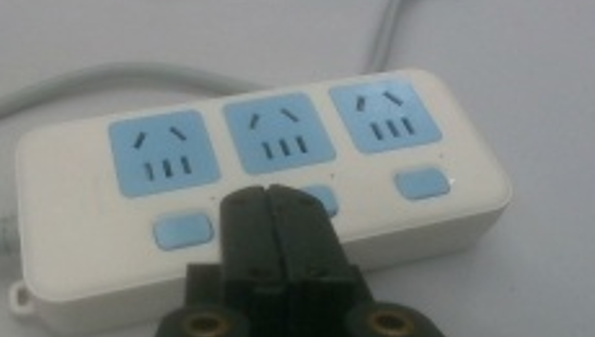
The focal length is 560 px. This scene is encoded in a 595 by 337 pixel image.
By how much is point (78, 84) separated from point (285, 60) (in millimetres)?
97

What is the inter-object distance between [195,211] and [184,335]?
0.113m

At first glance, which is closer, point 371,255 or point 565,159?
point 371,255

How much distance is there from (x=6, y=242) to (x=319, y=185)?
10.6 cm

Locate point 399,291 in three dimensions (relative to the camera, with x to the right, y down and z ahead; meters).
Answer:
(0.036, 0.044, 0.207)

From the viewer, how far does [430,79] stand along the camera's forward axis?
0.234 metres

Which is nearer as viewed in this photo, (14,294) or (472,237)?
(14,294)

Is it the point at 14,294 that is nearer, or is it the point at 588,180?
the point at 14,294

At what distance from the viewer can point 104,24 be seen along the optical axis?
269 mm

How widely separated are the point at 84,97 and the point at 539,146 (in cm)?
20.0

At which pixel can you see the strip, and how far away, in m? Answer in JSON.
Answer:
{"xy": [252, 128], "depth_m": 0.203}

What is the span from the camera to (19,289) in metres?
0.176

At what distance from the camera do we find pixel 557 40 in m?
0.310

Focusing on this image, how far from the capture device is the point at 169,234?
0.172 m

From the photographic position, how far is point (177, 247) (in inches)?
6.69

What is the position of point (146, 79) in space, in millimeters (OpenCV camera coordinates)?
(-69, -41, 250)

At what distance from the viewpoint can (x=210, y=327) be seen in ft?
0.236

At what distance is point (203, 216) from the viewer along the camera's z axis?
0.178 m
